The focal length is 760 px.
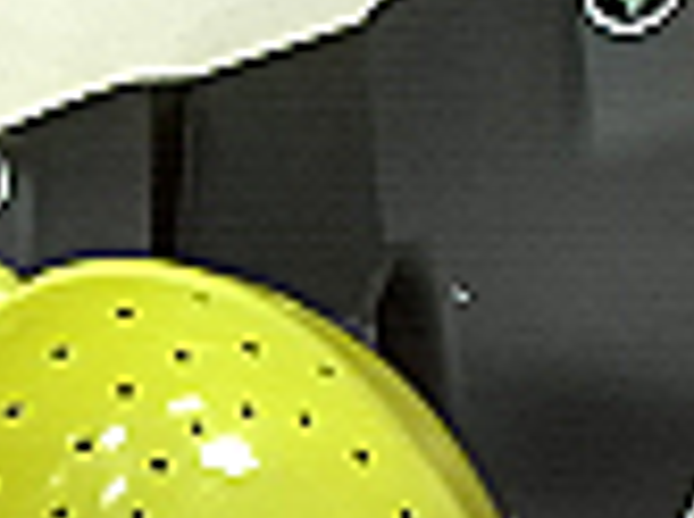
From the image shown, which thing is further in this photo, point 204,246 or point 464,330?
point 204,246

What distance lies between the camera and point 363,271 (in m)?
0.517

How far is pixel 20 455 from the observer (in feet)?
0.480

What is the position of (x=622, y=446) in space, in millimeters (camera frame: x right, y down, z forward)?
(144, 98, 390)

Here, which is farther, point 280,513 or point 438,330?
point 438,330

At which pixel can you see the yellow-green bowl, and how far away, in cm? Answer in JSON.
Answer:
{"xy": [163, 488], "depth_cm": 15.2}

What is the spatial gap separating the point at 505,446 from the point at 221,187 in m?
0.313

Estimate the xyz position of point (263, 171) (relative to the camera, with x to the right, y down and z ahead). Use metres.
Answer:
(-0.065, -0.068, 0.590)

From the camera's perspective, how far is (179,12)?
0.814 m

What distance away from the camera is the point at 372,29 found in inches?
20.16

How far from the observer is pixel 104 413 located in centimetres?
15.2

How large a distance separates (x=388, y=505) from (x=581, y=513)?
0.295 meters

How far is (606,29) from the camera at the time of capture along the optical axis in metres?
0.435

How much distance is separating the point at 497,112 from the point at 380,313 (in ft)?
0.466

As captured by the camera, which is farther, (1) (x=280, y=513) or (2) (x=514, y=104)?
(2) (x=514, y=104)

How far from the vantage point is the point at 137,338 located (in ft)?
0.479

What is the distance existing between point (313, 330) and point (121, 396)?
0.044 meters

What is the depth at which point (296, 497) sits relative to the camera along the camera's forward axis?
5.59 inches
